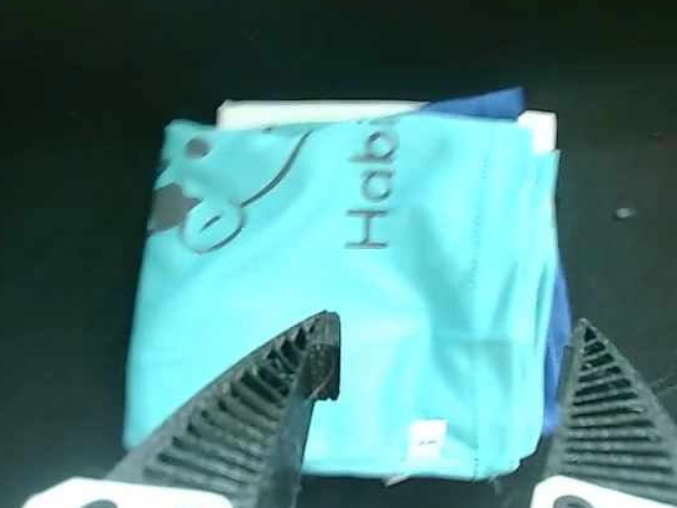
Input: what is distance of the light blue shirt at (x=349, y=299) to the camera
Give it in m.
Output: I'd say 0.232 metres.
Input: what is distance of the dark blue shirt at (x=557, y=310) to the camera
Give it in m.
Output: I'd say 0.249 metres.
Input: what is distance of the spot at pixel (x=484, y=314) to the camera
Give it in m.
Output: I'd say 0.219 metres.
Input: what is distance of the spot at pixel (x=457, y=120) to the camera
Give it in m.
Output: I'd say 0.239 metres.
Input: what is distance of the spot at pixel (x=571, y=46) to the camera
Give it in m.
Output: I'd say 0.347 metres.
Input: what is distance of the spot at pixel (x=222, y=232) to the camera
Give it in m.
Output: I'd say 0.235 metres.
